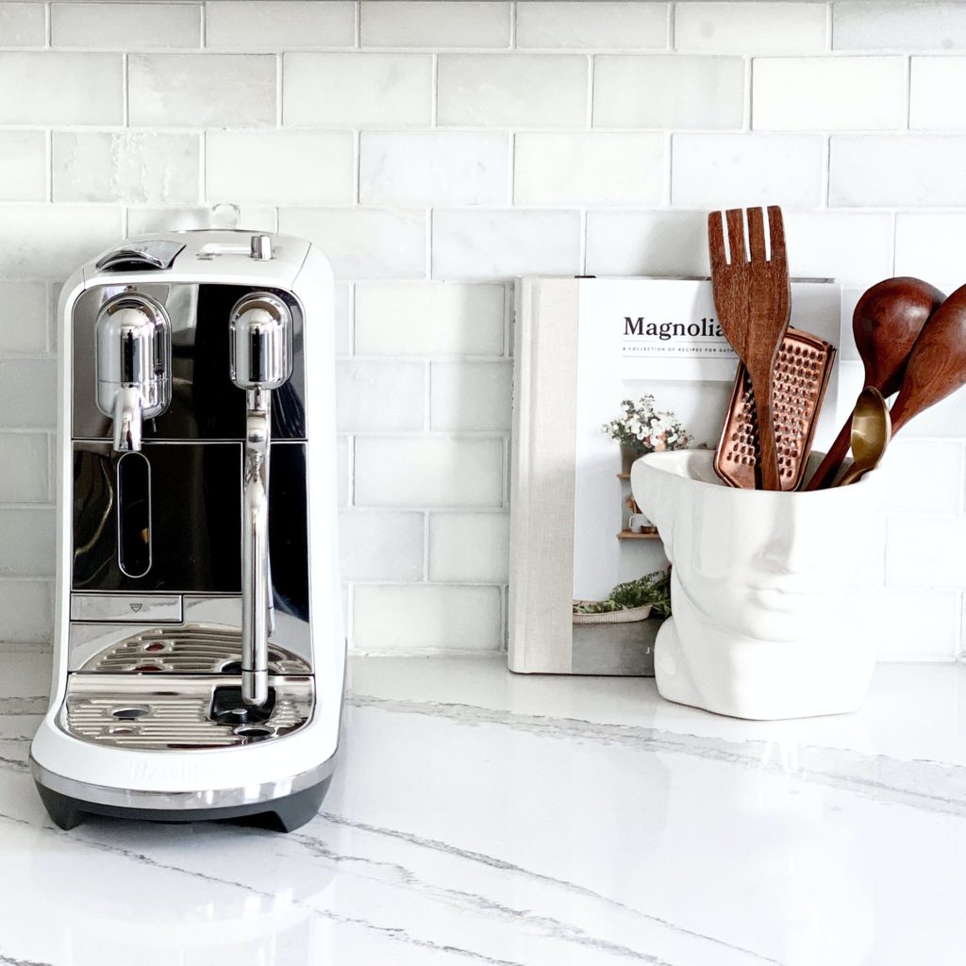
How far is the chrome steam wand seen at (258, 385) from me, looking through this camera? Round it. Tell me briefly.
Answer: Estimated at 0.96m.
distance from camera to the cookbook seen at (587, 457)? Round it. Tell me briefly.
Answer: 1.22m, roughly.
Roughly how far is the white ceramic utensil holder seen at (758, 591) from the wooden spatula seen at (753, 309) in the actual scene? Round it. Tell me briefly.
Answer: Roughly 0.20m in a straight line.
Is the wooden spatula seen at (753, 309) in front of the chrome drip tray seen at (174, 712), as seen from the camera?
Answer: no
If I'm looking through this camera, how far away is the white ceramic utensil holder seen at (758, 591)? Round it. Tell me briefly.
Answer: The camera is 1.10m from the white ceramic utensil holder seen at (758, 591).
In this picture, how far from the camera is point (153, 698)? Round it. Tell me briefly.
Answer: Around 1.01m.
